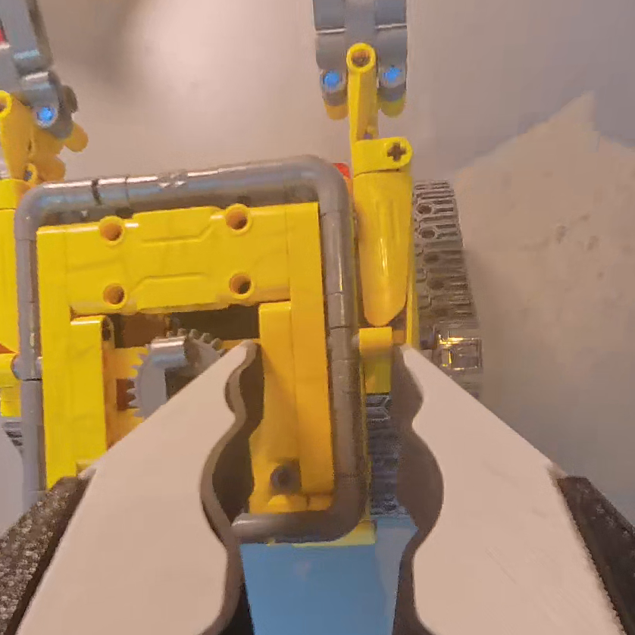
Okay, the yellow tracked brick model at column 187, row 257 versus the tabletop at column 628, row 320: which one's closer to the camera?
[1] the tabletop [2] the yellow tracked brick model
2
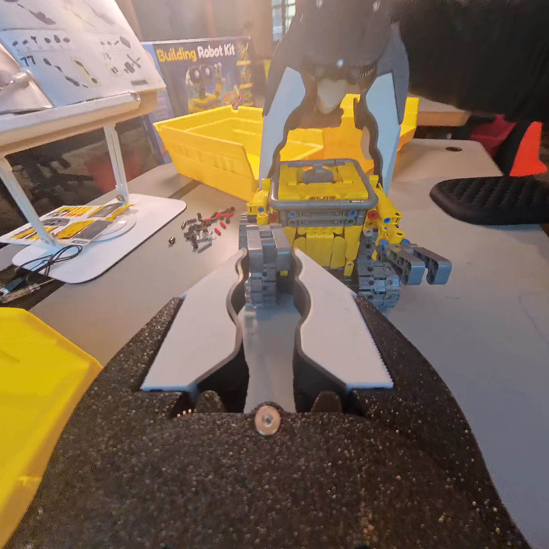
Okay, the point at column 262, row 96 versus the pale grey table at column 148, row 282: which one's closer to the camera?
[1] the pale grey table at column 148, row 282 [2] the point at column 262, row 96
1
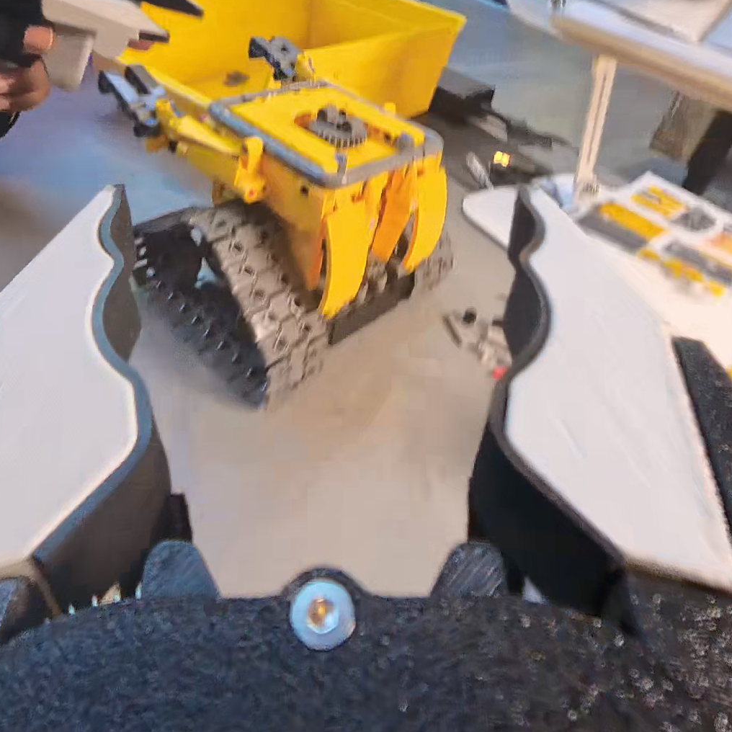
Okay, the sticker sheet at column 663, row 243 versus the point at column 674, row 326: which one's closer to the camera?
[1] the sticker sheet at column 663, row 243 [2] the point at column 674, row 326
2
